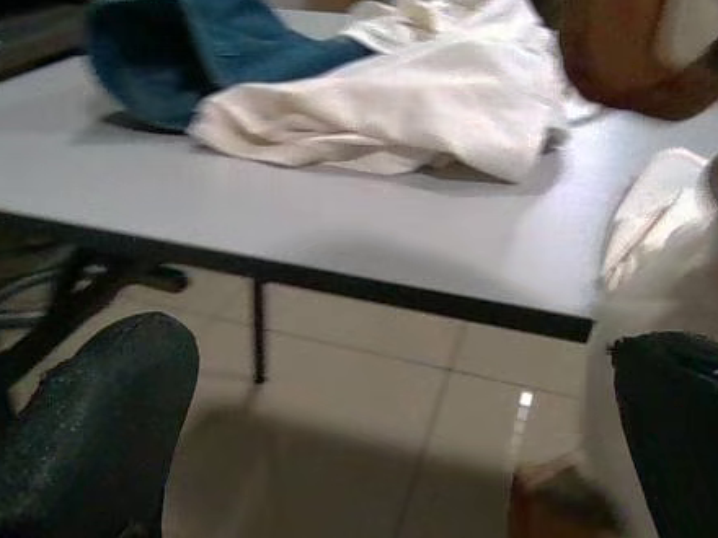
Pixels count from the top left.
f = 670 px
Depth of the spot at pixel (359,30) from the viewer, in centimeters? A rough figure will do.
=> roughly 60 cm
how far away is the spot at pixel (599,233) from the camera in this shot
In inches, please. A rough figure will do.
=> roughly 16 in
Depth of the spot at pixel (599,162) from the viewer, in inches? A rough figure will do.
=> roughly 19 in
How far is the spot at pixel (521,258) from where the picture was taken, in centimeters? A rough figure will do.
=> roughly 37 cm
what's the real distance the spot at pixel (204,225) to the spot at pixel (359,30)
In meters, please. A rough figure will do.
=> roughly 0.29 m
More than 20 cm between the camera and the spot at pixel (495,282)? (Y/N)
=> Y
